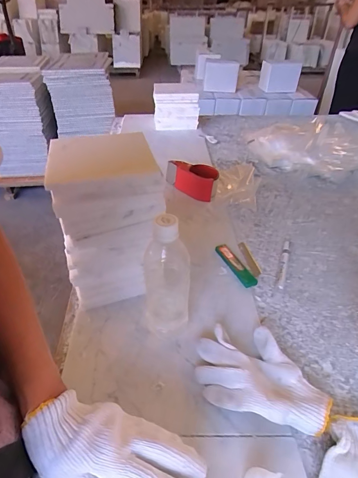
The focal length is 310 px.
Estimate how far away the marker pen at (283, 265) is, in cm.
61.5
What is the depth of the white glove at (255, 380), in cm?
43.1
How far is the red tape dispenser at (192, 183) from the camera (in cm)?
79.9
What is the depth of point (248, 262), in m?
0.64
